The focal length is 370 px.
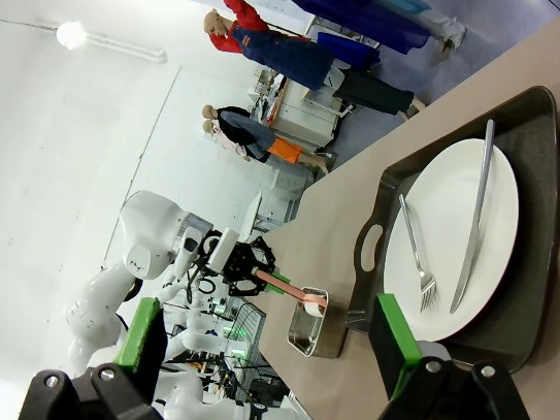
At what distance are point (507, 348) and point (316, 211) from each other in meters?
0.836

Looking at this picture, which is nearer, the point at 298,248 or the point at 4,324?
the point at 298,248

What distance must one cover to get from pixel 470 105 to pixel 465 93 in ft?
0.119

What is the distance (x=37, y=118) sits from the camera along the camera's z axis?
431.7cm

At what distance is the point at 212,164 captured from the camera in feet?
16.698

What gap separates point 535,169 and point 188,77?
17.165ft

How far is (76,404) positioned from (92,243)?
17.023ft

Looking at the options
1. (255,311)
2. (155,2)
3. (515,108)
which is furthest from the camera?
(155,2)

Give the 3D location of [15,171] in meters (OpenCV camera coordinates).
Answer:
(-3.573, -0.502, 4.203)

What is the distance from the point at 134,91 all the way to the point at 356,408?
16.955 feet

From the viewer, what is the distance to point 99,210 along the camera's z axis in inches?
184.08

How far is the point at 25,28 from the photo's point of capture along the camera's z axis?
163.01 inches

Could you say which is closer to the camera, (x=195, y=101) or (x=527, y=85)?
(x=527, y=85)

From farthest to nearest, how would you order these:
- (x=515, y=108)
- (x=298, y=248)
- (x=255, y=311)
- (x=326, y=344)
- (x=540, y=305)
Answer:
(x=255, y=311) > (x=298, y=248) > (x=326, y=344) > (x=515, y=108) > (x=540, y=305)

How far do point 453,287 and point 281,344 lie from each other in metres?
0.688

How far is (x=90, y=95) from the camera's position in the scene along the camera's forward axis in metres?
4.596

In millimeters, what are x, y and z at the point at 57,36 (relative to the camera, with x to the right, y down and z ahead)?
(-3194, -2475, 4329)

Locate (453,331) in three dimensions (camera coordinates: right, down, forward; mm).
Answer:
(183, 129, 355)

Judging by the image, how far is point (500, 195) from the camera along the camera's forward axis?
1.169 feet

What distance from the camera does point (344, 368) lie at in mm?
606

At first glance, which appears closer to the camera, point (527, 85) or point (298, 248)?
point (527, 85)

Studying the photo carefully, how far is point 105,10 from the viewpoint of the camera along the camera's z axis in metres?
3.980

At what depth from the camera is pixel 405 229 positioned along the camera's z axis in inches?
21.22
